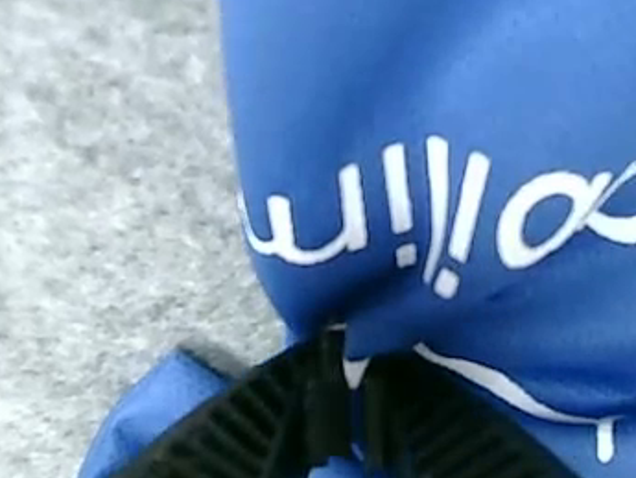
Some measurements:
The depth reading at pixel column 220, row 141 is 11.8 centimetres.
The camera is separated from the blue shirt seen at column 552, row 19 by 9.5 centimetres.
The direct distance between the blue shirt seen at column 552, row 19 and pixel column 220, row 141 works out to 4.8 centimetres.
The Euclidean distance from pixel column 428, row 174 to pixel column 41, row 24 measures 5.3 centimetres.
